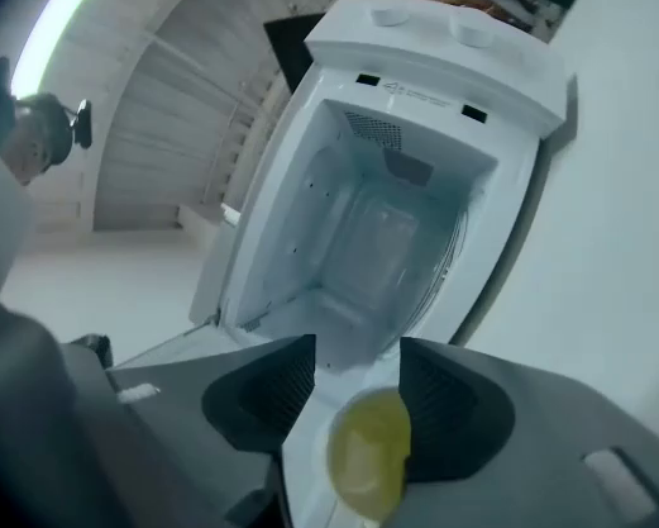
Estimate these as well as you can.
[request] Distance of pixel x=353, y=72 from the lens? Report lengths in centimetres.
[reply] Close to 13.7 cm.
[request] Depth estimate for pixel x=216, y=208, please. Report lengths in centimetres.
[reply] Depth: 198.0 cm.
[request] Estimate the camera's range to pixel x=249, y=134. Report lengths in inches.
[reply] Roughly 74.5 in from the viewpoint.
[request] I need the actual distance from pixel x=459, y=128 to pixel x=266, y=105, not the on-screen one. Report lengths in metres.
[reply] Around 2.489 m.
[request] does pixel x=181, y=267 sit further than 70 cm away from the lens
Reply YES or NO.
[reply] YES.
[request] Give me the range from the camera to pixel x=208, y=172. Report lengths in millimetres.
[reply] About 1801 mm from the camera.
